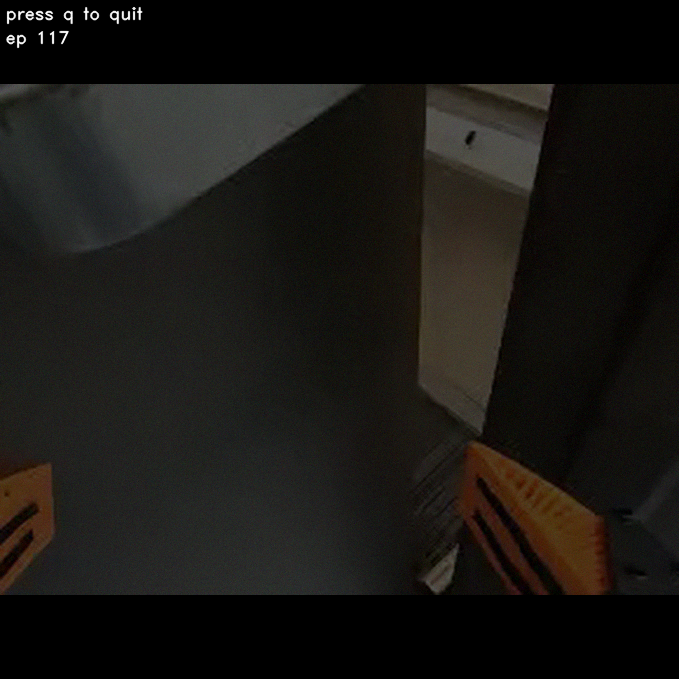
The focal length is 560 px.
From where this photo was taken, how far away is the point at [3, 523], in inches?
5.6 in
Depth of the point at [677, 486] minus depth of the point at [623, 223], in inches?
2.4 in
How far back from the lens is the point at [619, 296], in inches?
9.0 in
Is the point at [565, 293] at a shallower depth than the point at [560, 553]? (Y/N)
N
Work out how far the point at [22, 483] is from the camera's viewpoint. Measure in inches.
5.8 in
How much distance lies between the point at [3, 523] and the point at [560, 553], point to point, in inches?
5.7 in
